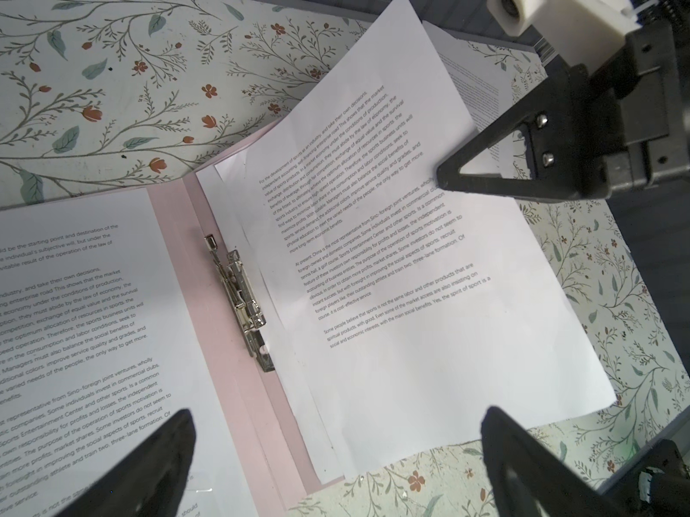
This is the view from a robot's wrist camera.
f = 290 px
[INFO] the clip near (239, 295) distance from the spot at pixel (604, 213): 69.3 cm
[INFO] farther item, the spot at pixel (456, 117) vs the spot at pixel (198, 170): the spot at pixel (198, 170)
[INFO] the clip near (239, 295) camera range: 27.3 cm
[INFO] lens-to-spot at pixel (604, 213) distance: 58.3 cm
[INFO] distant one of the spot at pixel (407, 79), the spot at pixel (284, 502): the spot at pixel (284, 502)
